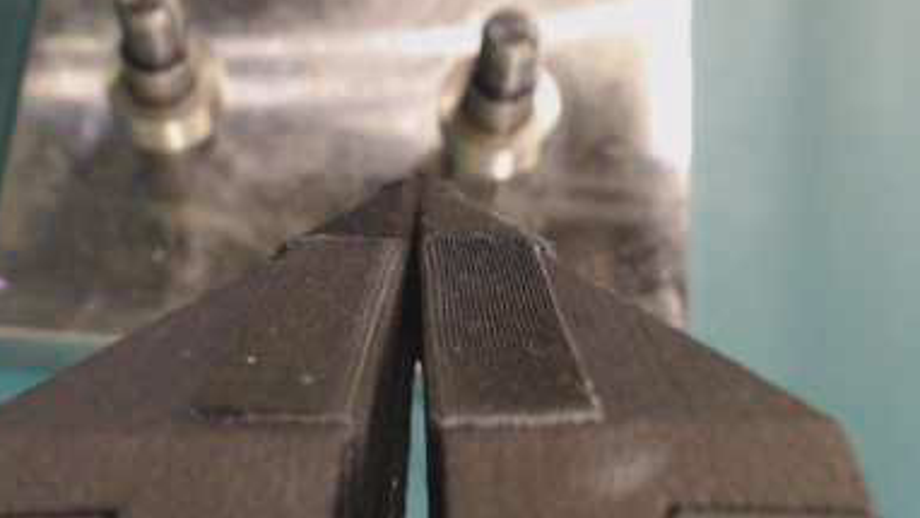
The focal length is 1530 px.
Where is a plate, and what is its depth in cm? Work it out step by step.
Pixel: (338, 6)
Edge pixels: (12, 131), (690, 181)
Apparent size = √((690 − 12)² + (181 − 131)²) = 680 px
True size ≈ 14.6 cm
Distance = focal length × true size / apparent size = 1530 × 14.6 / 680 = 32.9 cm
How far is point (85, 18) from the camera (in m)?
0.340
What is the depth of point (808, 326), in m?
0.343
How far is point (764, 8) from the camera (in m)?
0.379
